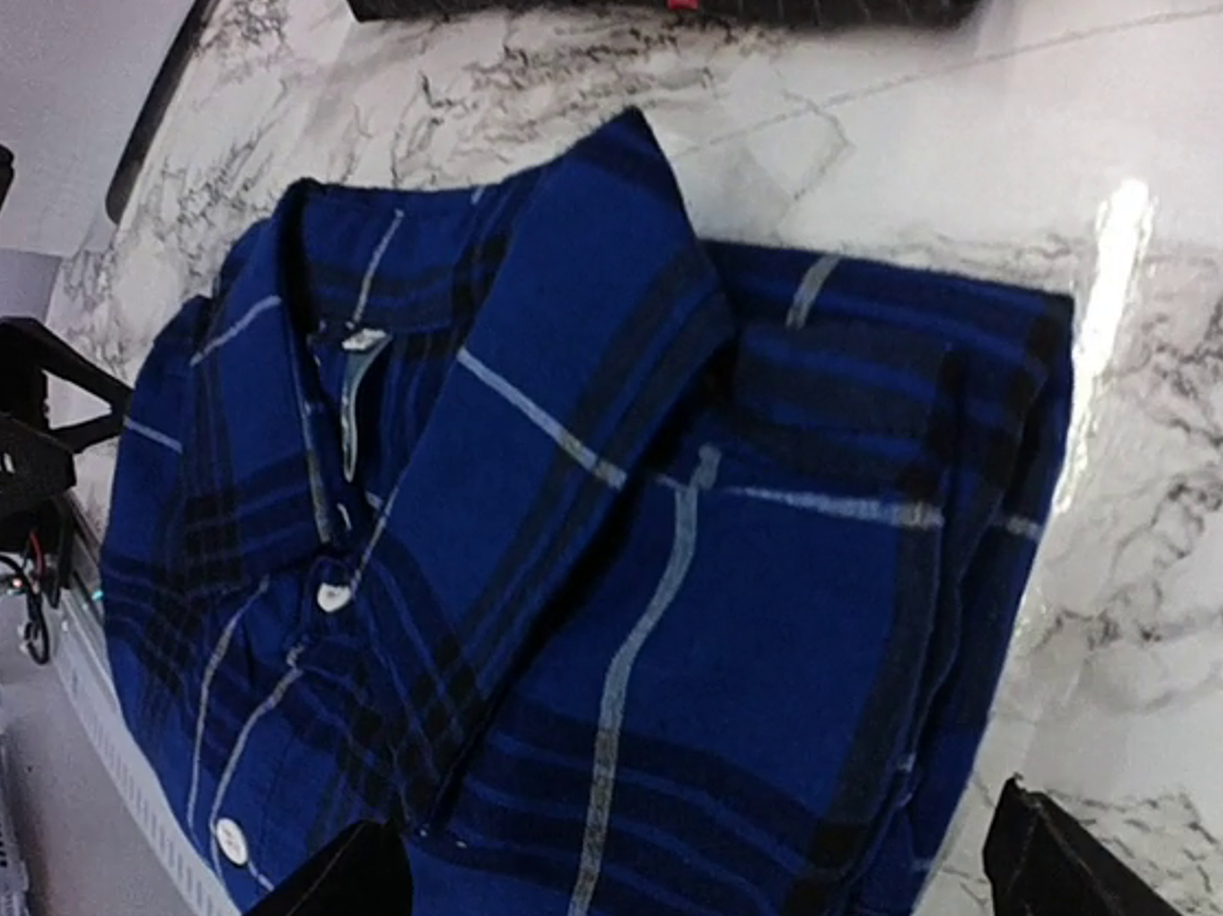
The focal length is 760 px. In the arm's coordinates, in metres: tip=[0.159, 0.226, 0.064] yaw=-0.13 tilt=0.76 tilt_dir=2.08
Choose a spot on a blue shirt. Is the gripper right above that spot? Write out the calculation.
Blue shirt: at (564, 535)
Spot straight below the gripper: (725, 839)
Gap right in the picture ≈ -0.025 m
Gap up in the picture ≈ 0.046 m
Picture right, in the arm's axes = (cos(yaw), sin(yaw)) = (cos(-0.13), sin(-0.13)) = (0.992, -0.130)
Picture up, in the arm's axes = (-sin(yaw), cos(yaw)) = (0.130, 0.992)
Move = gap right * picture right + gap up * picture up = -0.025 * (0.992, -0.130) + 0.046 * (0.130, 0.992) = (-0.019, 0.049) m
Target = tip + move = (0.159, 0.226) + (-0.019, 0.049) = (0.140, 0.275) m
Length of the move = sqrt((-0.019)^2 + 0.049^2) = 0.053 m
Lined up (within 0.02 m)? 0.053 >= 0.02, so no
